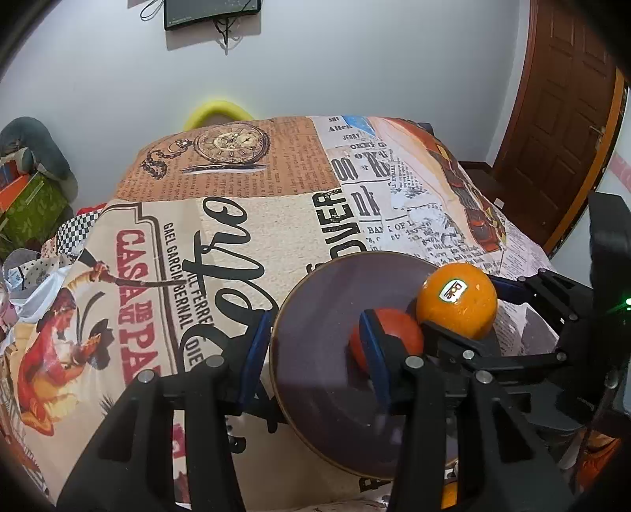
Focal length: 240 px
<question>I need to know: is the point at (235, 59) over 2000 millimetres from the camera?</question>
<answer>no</answer>
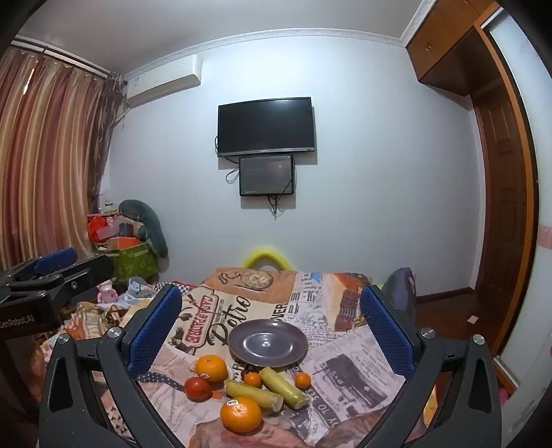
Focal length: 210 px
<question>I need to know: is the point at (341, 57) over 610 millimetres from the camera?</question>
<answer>yes</answer>
